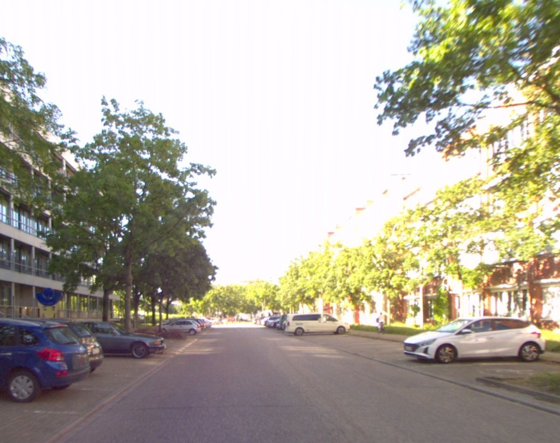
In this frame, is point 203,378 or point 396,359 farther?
point 396,359

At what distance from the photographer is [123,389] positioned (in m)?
8.96

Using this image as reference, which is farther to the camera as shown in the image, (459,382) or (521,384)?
(459,382)

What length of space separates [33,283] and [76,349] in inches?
1279

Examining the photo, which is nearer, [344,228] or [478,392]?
[478,392]

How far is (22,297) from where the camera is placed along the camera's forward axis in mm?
34529

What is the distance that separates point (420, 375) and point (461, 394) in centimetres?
268

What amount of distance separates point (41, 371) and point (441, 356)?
11495 mm

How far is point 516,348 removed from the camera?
13.7m

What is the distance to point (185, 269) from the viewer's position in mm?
25285

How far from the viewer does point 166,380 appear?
34.2 feet

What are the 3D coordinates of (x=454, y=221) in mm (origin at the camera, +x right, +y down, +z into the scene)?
(8769, 257, 24233)

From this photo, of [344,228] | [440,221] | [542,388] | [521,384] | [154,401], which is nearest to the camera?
[154,401]

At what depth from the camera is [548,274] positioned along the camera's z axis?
85.7ft

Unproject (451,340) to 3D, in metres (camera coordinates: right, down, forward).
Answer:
(5.22, 3.72, 13.59)

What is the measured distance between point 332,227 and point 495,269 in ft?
169

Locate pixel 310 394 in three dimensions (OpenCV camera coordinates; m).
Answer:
(0.61, 3.48, 8.30)

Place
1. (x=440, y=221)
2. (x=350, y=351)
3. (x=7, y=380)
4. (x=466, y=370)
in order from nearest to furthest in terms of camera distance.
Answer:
(x=7, y=380), (x=466, y=370), (x=350, y=351), (x=440, y=221)

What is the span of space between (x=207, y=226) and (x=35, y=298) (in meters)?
26.4

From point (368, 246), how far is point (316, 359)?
73.5 ft

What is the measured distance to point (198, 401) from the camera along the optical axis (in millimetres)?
7835

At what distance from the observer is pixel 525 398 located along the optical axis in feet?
27.5

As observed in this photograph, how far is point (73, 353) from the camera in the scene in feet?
24.1
